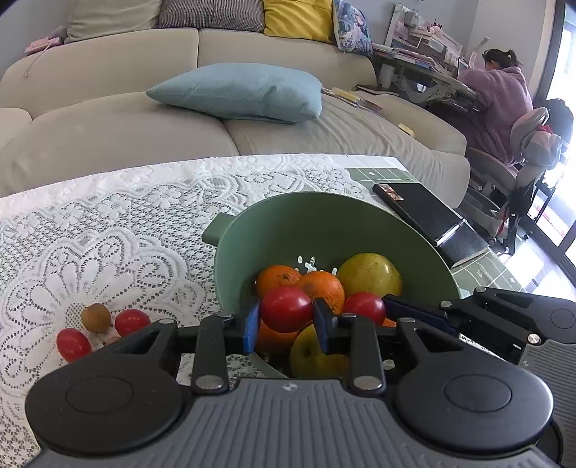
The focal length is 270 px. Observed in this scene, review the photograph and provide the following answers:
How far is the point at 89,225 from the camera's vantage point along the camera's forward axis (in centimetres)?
27.5

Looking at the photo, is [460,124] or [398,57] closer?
[398,57]

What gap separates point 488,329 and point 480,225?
59.48 inches

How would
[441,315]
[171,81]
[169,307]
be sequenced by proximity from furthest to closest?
1. [171,81]
2. [169,307]
3. [441,315]

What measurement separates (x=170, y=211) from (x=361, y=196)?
305 millimetres

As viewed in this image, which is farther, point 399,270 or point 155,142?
point 155,142

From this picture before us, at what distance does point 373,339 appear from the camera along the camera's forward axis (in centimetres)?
8.3

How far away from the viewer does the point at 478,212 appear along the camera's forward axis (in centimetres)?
123.8

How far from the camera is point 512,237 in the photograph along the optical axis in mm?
1201

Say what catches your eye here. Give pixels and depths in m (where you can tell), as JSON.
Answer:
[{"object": "lace-covered counter", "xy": [108, 223]}, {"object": "green bowl", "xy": [324, 223], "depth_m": 0.272}, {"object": "brown fruit", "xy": [95, 318], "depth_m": 0.176}, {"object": "oranges", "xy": [320, 288], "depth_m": 0.203}, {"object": "red tomato", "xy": [286, 314], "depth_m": 0.136}]

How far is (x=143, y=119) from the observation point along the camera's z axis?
532 millimetres

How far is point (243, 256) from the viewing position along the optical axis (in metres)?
0.221

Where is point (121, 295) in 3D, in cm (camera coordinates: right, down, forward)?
(-16.3, 5.3, 22.1)

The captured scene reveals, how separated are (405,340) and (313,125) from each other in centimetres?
67.9

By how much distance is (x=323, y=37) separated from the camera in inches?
42.39

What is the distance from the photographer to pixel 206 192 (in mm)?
368

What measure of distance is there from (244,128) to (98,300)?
0.526 m

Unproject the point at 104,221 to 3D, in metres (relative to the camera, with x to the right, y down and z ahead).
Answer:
(-0.239, -0.024, 0.287)
